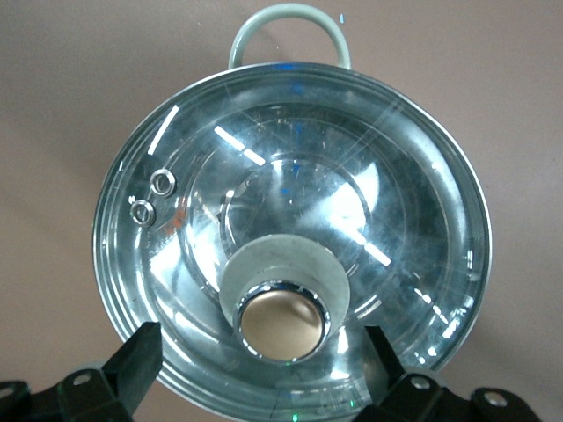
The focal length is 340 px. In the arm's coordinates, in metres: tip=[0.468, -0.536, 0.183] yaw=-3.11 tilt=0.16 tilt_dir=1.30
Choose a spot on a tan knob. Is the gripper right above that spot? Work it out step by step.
Tan knob: pixel (282, 319)
Where the gripper would land: (262, 343)
Offset right in the image ≈ 0.011 m
Offset up in the image ≈ 0.019 m
Image right, in the arm's axes = (cos(yaw), sin(yaw)) = (cos(-3.11), sin(-3.11)) = (-1.000, -0.032)
Image up, in the arm's axes = (-sin(yaw), cos(yaw)) = (0.032, -1.000)
Move = offset right · image right + offset up · image up = 0.011 · (-1.000, -0.032) + 0.019 · (0.032, -1.000) = (-0.010, -0.019) m
Goal = tip + move = (0.468, -0.536) + (-0.010, -0.019) = (0.458, -0.555) m
Distance to move = √((-0.010)² + (-0.019)²) = 0.021 m
Lined up (within 0.02 m)? 0.021 ≥ 0.02, so no
